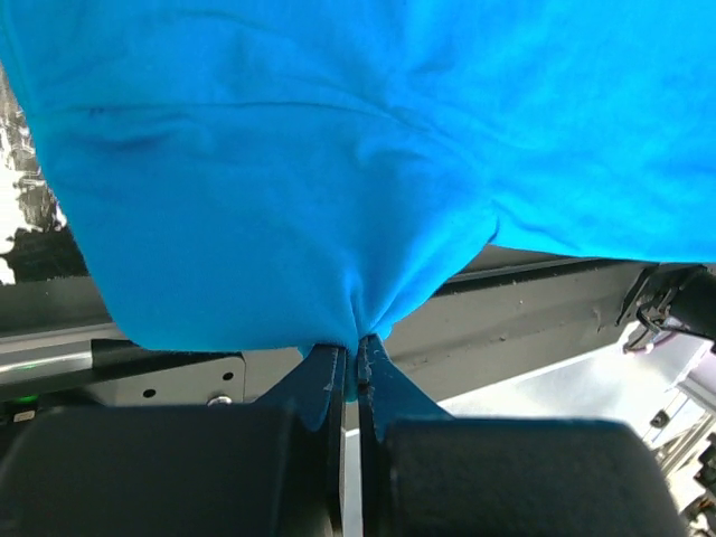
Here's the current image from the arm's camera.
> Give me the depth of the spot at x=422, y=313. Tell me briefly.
Depth: 30.8 cm.
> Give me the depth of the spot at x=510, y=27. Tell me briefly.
Depth: 20.0 cm.
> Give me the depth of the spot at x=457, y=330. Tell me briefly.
Depth: 33.9 cm.
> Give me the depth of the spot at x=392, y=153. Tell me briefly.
Depth: 22.0 cm.
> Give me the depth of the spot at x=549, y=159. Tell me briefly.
Depth: 25.4 cm.
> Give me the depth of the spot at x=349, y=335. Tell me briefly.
Depth: 13.6 cm.
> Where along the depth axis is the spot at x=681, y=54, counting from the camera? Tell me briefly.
I'd say 23.7 cm.
